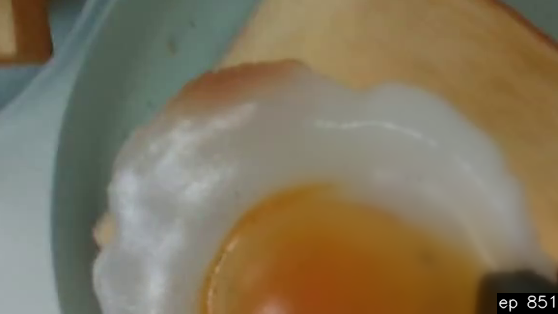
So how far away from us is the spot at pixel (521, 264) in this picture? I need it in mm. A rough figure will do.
About 117 millimeters.

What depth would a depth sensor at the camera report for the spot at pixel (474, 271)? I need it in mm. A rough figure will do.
About 118 millimeters.

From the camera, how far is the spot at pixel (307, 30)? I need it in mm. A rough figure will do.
About 223 millimeters.

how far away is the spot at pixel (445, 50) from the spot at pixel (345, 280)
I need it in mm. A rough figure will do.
About 103 millimeters.

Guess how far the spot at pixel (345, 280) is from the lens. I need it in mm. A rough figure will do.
About 119 millimeters.

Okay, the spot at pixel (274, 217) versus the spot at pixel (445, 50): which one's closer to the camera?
The spot at pixel (274, 217).

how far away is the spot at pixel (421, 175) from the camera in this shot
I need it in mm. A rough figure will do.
About 119 millimeters.

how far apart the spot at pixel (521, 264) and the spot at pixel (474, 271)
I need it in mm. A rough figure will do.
About 6 millimeters.

